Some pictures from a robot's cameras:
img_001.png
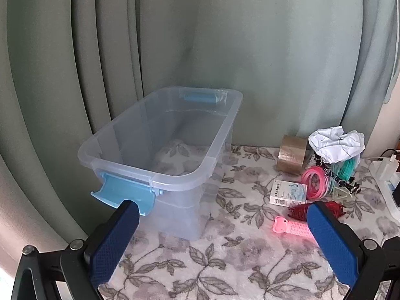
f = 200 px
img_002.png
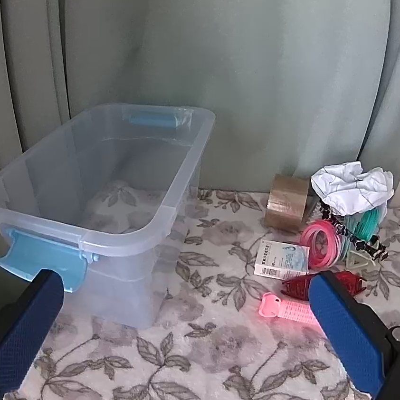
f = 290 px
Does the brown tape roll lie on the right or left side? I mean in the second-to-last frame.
right
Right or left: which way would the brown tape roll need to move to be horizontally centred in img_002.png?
left
